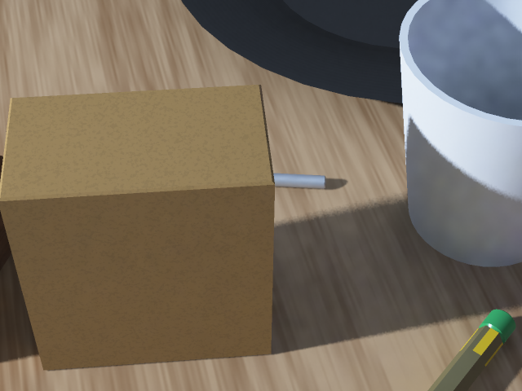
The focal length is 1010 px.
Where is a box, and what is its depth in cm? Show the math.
Position in the image: (142, 224)
Endpoints: (6, 235), (273, 220)
Size in the image = √((273 − 6)² + (235 − 220)²) = 267 px
Physical size ≈ 8.3 cm
Distance = focal length × physical size / size in the image = 1010 × 8.3 / 267 = 31.4 cm
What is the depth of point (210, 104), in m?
0.329
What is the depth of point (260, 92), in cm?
33.3
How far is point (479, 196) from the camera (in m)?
0.364
